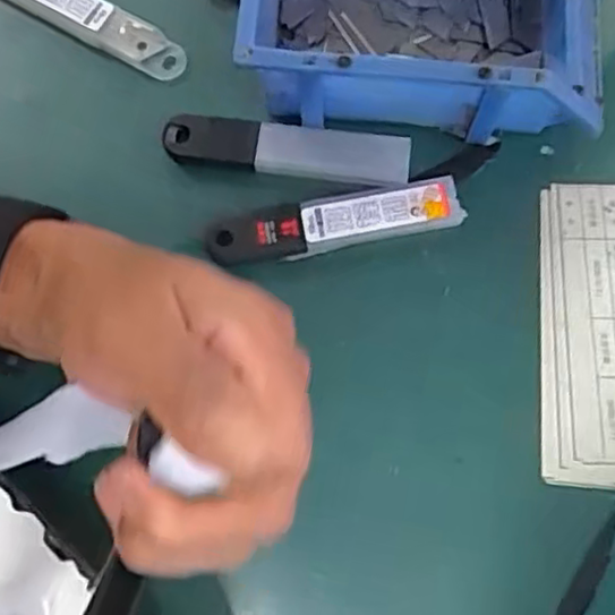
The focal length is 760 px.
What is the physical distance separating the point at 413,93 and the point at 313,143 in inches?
2.53

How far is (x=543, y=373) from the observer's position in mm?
375

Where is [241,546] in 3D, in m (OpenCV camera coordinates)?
(-0.016, 0.060, 0.201)

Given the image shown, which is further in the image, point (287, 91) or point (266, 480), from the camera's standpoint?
point (287, 91)

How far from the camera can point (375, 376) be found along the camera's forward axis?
0.378 metres

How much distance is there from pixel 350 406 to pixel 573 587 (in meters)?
0.130

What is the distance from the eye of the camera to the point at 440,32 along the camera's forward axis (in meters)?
0.396

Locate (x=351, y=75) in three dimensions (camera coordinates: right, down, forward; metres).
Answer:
(0.020, -0.106, 0.334)

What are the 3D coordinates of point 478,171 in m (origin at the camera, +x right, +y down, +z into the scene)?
(0.089, -0.071, 0.385)

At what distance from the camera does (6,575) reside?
313 millimetres

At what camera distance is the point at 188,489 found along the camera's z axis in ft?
0.639

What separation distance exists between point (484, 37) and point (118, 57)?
0.663ft

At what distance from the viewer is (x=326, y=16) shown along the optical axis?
1.305ft

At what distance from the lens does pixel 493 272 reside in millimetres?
385

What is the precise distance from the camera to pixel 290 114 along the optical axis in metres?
0.392

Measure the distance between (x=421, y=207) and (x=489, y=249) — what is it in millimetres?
43

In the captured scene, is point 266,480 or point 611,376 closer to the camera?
point 266,480

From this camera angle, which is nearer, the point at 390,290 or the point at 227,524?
the point at 227,524

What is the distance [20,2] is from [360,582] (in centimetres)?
35.4

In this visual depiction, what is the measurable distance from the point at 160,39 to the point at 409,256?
183 mm

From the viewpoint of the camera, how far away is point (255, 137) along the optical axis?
1.272 ft
